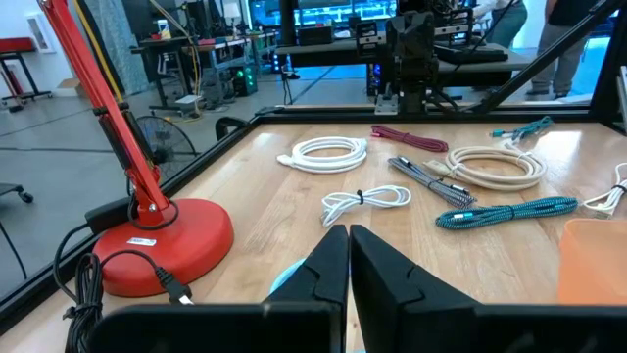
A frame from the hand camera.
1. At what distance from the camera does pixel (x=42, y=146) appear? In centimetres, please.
343.9 cm
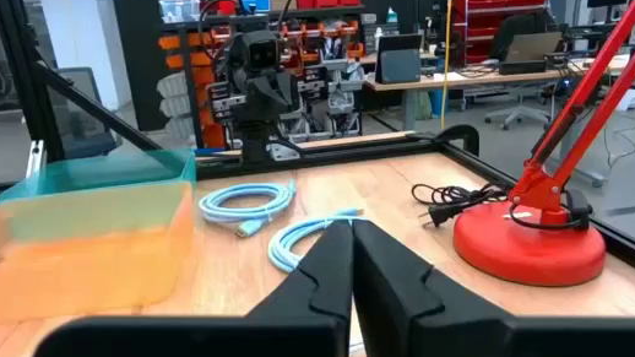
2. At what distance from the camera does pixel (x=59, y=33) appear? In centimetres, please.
430.1 cm
